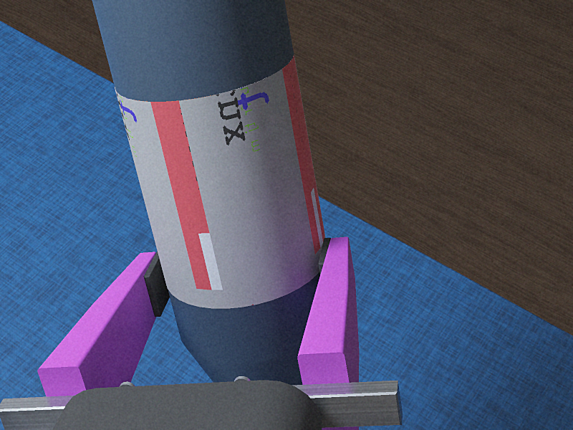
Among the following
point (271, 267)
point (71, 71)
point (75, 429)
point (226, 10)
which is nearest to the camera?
point (75, 429)

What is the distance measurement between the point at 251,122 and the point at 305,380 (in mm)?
81

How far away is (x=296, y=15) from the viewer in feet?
6.184

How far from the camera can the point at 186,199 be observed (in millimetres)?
304

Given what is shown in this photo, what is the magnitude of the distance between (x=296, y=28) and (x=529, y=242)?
63.7 centimetres

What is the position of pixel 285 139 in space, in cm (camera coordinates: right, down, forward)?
(0.0, -2.4, 30.5)

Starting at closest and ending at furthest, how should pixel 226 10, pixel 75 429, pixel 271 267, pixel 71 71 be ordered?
pixel 75 429
pixel 226 10
pixel 271 267
pixel 71 71

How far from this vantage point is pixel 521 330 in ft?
1.811

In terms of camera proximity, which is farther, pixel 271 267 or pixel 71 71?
pixel 71 71

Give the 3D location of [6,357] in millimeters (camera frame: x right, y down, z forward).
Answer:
(-159, 81, 539)

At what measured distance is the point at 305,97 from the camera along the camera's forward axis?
5.750 feet

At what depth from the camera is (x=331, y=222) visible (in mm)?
597

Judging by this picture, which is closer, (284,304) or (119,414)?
(119,414)

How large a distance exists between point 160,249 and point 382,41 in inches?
61.92

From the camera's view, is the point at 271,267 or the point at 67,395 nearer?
the point at 67,395

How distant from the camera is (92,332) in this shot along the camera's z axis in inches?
11.63

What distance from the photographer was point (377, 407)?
0.853ft

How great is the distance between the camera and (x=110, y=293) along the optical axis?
320 mm

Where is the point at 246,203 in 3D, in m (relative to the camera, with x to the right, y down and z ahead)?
(-0.013, -0.004, 0.304)

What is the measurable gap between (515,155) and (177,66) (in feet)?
4.784

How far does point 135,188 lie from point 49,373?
340 mm

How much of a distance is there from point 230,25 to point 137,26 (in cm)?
2.8

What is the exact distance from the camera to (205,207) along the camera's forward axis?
30.4 centimetres
